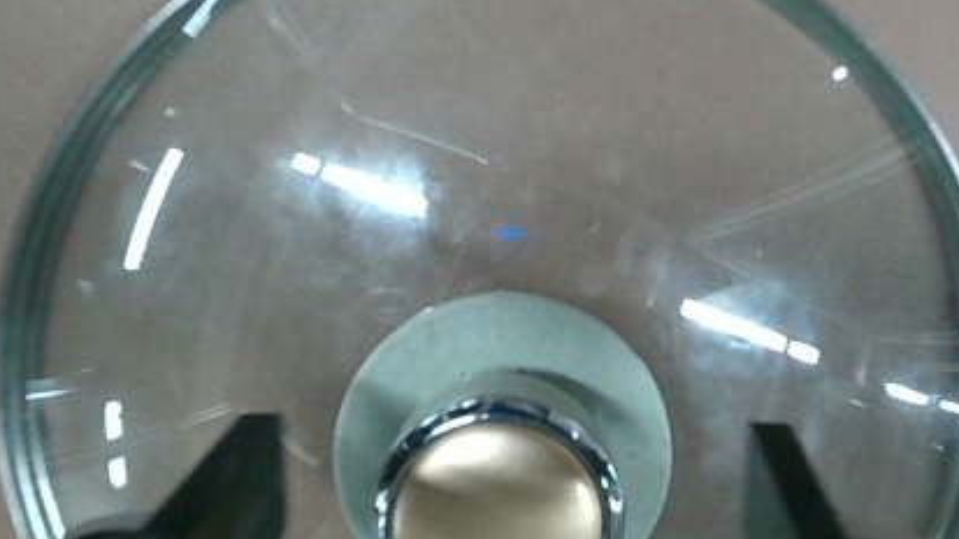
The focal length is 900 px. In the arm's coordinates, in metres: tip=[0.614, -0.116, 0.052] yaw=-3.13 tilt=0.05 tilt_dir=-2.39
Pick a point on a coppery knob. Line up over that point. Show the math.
Coppery knob: pixel (502, 512)
Spot straight below the gripper: (515, 480)
Offset right in the picture ≈ -0.002 m
Offset up in the picture ≈ -0.004 m
Picture right, in the arm's axes = (cos(yaw), sin(yaw)) = (cos(-3.13), sin(-3.13)) = (-1.000, -0.012)
Picture up, in the arm's axes = (-sin(yaw), cos(yaw)) = (0.012, -1.000)
Move = offset right × picture right + offset up × picture up = -0.002 × (-1.000, -0.012) + (-0.004) × (0.012, -1.000) = (0.002, 0.004) m
Goal = tip + move = (0.614, -0.116) + (0.002, 0.004) = (0.616, -0.112) m
Distance to move = √(0.002² + 0.004²) = 0.004 m
Lined up before moving (within 0.02 m)? 0.004 < 0.02, so yes
